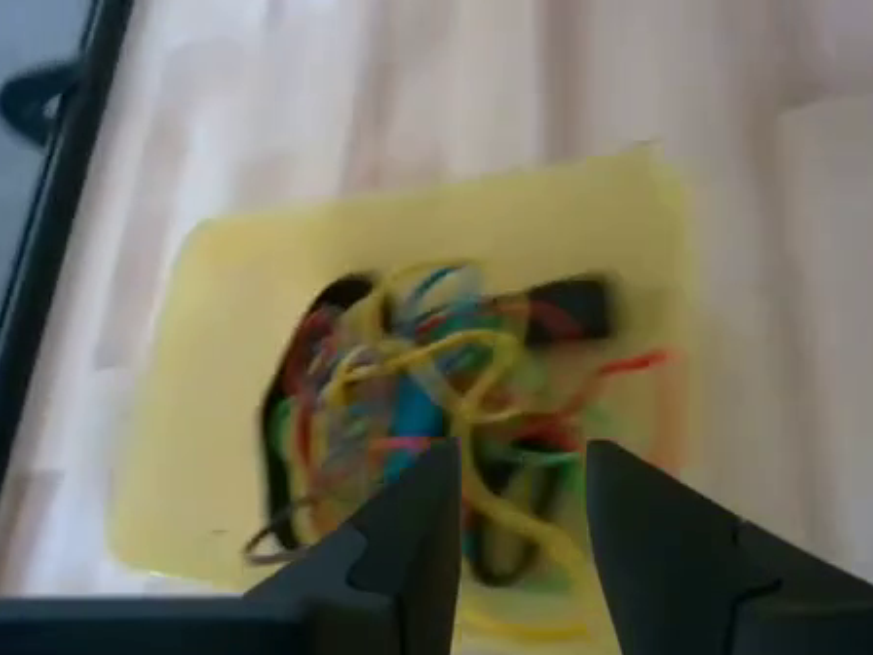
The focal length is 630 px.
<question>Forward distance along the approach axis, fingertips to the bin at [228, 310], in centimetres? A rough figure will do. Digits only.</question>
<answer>15</answer>
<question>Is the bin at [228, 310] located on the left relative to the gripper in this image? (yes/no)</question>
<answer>Yes</answer>
